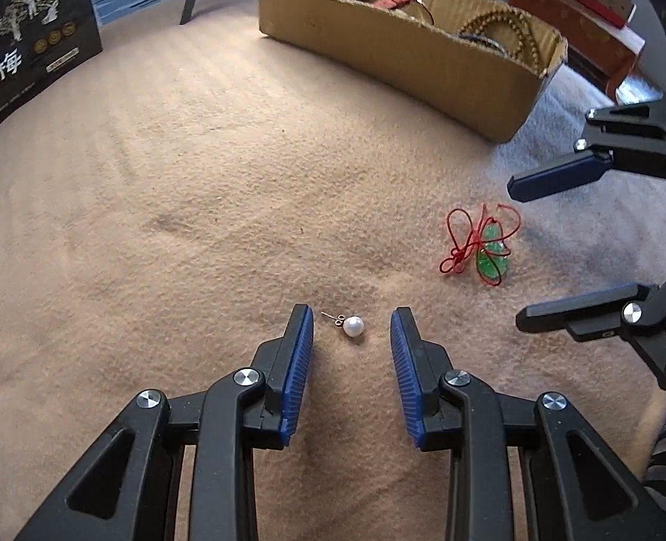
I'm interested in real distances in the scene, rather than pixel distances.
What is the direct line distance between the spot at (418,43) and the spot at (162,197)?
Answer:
Approximately 0.180 m
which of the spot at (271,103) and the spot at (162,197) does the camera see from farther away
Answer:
The spot at (271,103)
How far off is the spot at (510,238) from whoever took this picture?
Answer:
Approximately 0.160 m
